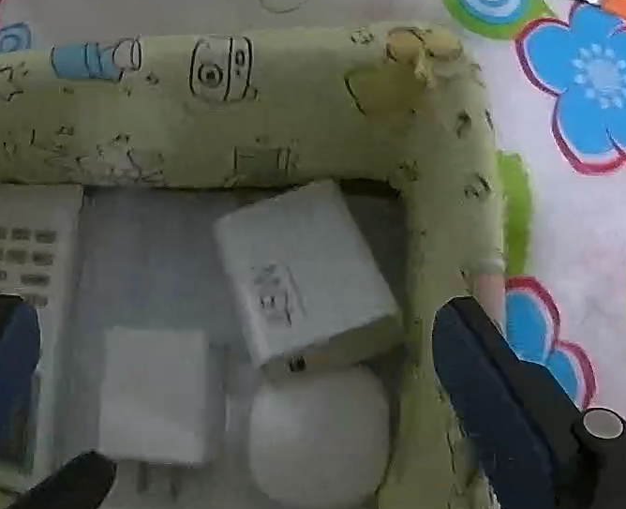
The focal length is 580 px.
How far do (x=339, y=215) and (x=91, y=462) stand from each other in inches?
4.32

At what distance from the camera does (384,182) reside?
8.64 inches

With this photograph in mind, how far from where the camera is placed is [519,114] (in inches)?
9.10

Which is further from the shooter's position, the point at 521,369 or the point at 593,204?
the point at 593,204

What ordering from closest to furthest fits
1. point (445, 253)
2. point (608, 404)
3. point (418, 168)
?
1. point (445, 253)
2. point (418, 168)
3. point (608, 404)

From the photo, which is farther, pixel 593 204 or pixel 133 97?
pixel 593 204

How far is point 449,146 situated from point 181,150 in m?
0.087

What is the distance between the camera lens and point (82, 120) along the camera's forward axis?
0.160 metres

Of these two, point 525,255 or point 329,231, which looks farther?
point 525,255

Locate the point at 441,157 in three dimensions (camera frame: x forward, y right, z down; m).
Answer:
(0.142, 0.033, -0.024)

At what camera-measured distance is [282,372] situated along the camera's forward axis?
17.8cm

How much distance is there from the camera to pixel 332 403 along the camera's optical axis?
0.617ft

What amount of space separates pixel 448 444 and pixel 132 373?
0.363 ft

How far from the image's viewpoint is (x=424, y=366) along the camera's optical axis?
0.154 m

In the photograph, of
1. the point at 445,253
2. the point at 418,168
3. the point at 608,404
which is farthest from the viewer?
the point at 608,404

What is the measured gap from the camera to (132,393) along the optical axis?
0.185 metres

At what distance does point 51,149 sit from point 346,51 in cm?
10.5

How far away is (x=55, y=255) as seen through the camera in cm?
19.8

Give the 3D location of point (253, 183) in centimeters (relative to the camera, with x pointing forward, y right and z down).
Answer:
(20.2, -2.1, -2.5)

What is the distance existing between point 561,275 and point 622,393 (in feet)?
0.186

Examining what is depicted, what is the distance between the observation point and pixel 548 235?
221mm

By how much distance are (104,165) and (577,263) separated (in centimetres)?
18.6

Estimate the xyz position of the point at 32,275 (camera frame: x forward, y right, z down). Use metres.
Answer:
(0.198, -0.103, 0.011)
